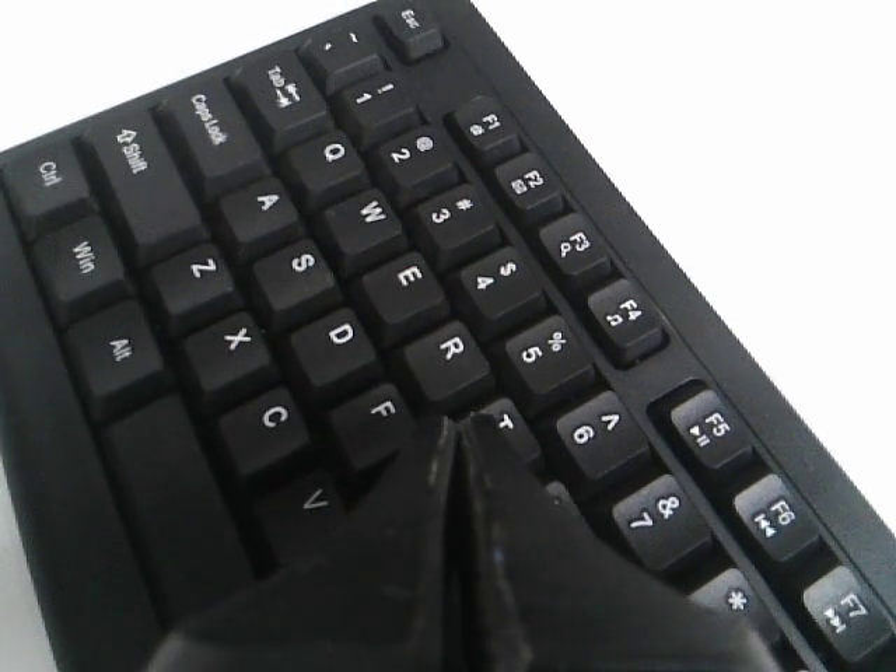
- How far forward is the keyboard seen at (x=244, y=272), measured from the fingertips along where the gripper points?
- Approximately 0.044 metres.
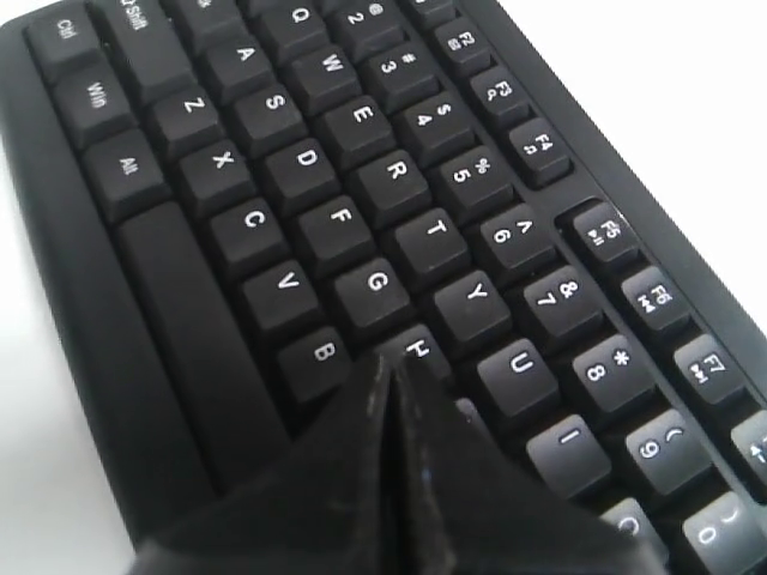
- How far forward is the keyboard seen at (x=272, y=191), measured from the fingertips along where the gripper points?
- Approximately 0.045 metres.
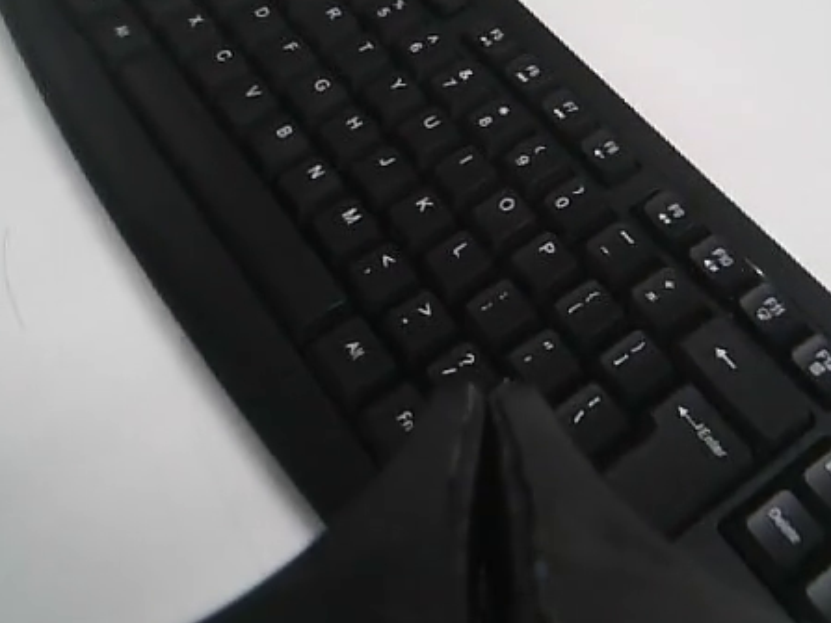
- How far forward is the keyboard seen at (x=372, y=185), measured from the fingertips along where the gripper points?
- Approximately 0.153 metres.
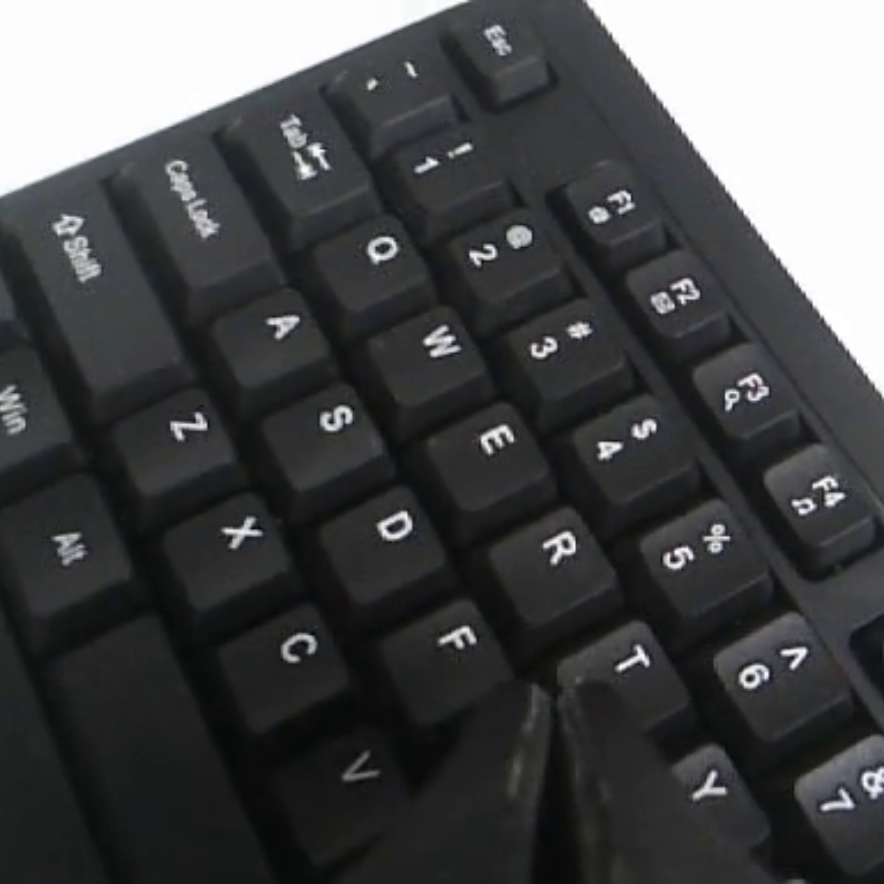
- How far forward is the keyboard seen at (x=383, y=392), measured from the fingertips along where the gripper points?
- Approximately 0.062 metres.
